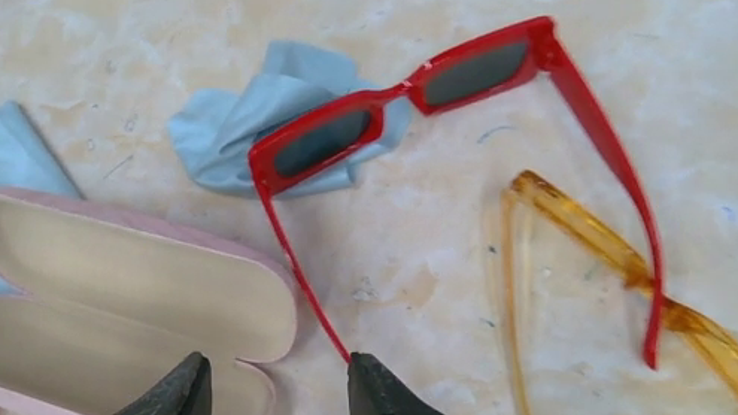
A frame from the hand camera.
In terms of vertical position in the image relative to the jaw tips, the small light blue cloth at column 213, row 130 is further up.
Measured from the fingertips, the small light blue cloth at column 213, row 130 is 182 mm away.
